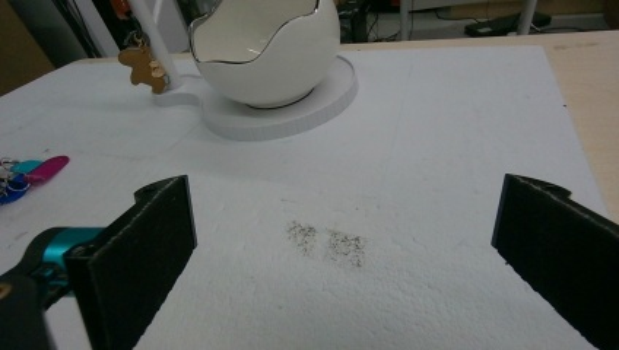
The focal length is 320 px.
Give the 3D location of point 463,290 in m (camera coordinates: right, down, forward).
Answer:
(0.074, 0.056, 0.152)

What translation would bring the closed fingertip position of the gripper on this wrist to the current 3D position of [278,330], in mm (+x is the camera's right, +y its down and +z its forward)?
(-24, 70, 42)

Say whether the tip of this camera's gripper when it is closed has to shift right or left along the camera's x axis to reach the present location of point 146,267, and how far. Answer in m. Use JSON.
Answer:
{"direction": "left", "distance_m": 0.045}

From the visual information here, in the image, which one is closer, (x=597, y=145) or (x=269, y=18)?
(x=597, y=145)

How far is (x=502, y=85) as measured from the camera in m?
0.28

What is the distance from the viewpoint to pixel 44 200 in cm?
27.6

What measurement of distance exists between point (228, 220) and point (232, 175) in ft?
0.16

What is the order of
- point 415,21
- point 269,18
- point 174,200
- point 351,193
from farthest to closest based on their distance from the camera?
point 415,21 > point 269,18 > point 351,193 > point 174,200

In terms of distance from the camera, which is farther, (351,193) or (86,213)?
(86,213)

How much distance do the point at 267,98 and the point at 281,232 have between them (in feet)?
0.42

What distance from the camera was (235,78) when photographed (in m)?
0.25

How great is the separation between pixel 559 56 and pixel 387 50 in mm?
183

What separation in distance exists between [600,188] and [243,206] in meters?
0.23

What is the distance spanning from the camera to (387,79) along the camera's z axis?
33.1cm

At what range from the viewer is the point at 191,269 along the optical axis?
0.625ft

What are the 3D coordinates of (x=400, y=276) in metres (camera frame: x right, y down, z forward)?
(0.047, 0.053, 0.164)

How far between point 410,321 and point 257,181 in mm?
144

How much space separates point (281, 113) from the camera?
0.29 meters

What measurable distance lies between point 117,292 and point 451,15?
8.508 ft

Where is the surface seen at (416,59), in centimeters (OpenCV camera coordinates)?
(12.1, -13.0, 35.7)

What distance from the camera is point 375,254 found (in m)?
0.18

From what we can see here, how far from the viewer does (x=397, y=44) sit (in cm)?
42.0

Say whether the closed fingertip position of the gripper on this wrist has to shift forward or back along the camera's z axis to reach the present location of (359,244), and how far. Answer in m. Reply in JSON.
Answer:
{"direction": "forward", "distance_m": 0.071}

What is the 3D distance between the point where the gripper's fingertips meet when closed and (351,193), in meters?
0.11

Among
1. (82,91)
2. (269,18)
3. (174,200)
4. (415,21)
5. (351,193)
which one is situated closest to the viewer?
(174,200)

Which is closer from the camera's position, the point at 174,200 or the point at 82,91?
the point at 174,200

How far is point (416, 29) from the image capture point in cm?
216.8
